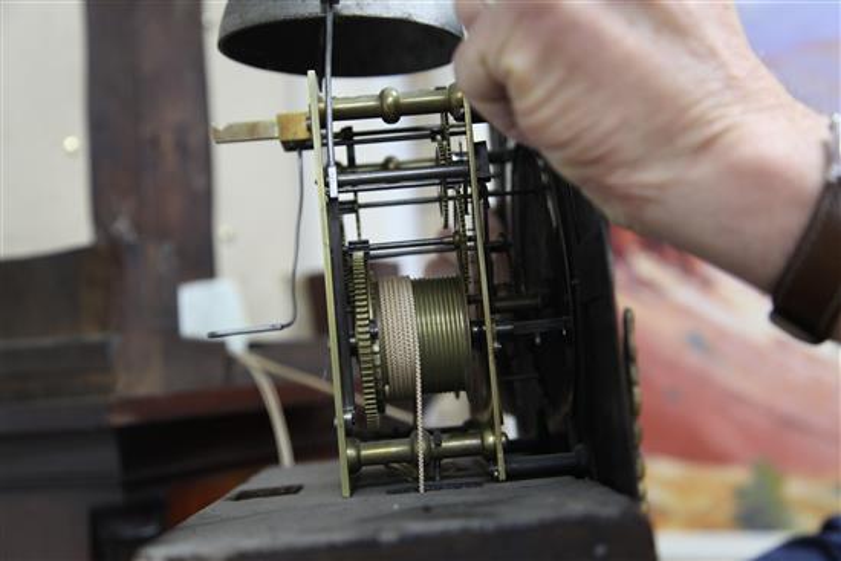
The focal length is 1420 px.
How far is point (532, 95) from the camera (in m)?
0.458
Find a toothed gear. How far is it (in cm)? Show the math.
Position in the image: (366, 338)
Edges: (358, 251), (373, 428)
Size in pixels = sqrt((373 - 358)**2 + (428 - 251)**2) = 178 px
Physical size ~ 6.8 cm
Distance = focal length * physical size / size in pixels = 1420 * 6.8 / 178 = 54.2 cm
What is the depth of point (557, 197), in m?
0.577
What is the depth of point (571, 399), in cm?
56.8
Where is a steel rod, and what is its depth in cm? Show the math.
Position in the image: (404, 175)
Edges: (338, 179), (468, 170)
Size in pixels = sqrt((468 - 338)**2 + (179 - 170)**2) = 130 px
Physical size ~ 5.1 cm
Distance = focal length * physical size / size in pixels = 1420 * 5.1 / 130 = 55.7 cm
